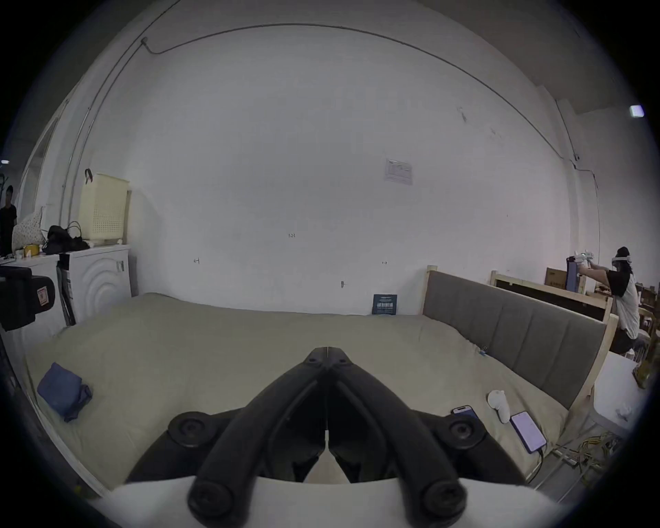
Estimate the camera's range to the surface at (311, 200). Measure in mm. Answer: Somewhere near 1149 mm.
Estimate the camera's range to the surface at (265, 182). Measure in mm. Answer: Somewhere near 1095 mm.
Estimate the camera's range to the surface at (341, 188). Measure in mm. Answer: Somewhere near 1164 mm.
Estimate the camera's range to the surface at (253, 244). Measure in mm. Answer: Somewhere near 1131 mm.
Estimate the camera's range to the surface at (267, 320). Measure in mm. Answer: Somewhere near 980 mm.
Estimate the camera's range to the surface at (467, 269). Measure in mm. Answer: Somewhere near 1366 mm.
